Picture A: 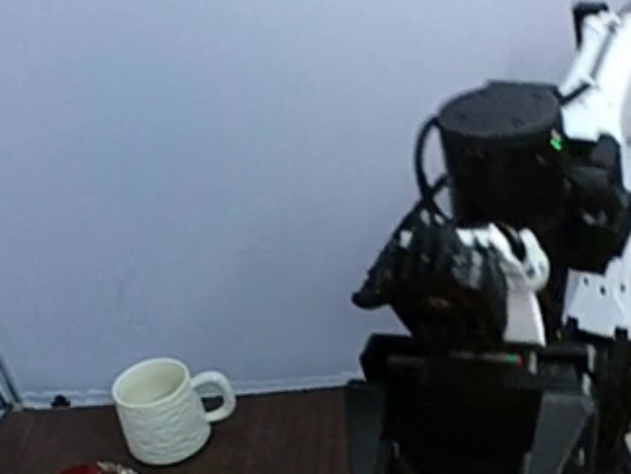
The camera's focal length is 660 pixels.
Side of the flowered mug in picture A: left.
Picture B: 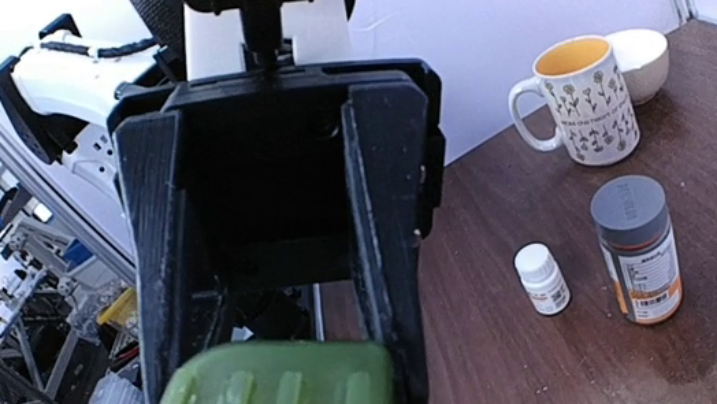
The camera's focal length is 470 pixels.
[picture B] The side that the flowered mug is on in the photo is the right.
